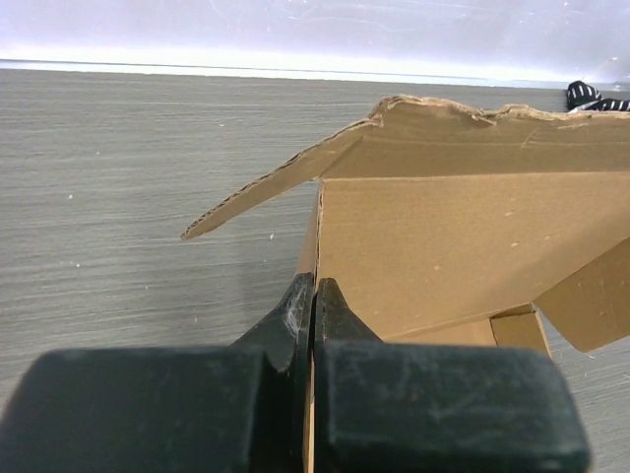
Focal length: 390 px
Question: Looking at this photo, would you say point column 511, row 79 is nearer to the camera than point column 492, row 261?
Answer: Nope

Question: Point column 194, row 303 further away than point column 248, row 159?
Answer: Nope

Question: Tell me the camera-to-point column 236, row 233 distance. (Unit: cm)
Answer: 40.1cm

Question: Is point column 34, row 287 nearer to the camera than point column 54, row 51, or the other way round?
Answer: Point column 34, row 287

